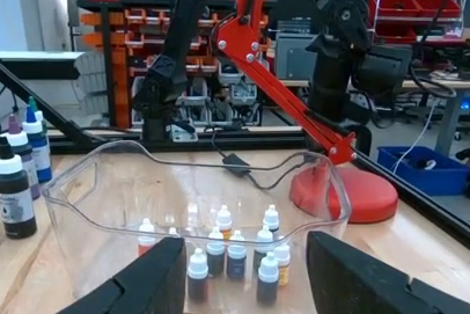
Which direction, right or left from the camera's perspective, does the bottle at 9,177 travel if someone pushes it directly away from the white cap at 198,270?
left
If this photo were printed on thin paper and viewed through the back against a light, would the white cap at 198,270 appear to the left or right of the bottle at 9,177?
left
Cropping in from just one edge, from which edge, bottom or top, would the bottle at 9,177 survive longer than the white cap at 198,270?
bottom
If pixels are streamed from the bottom row upward, does the bottle at 9,177 arrive after the white cap at 198,270?
yes
